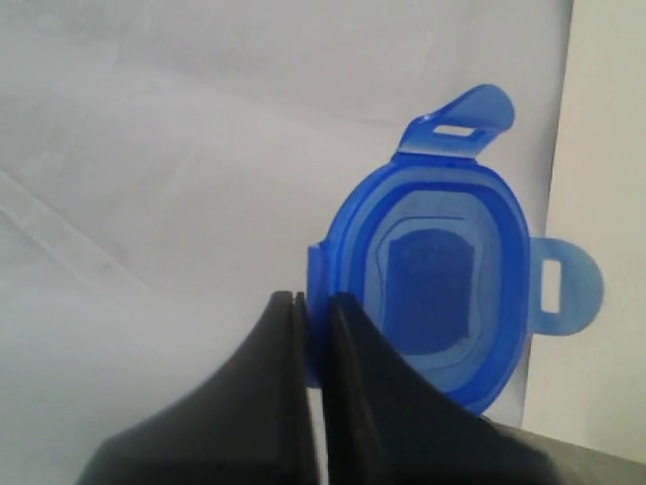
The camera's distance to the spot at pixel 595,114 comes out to 0.485 metres.
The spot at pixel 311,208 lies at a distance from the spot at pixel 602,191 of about 0.264 metres.
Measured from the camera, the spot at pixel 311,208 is 0.462 metres away.
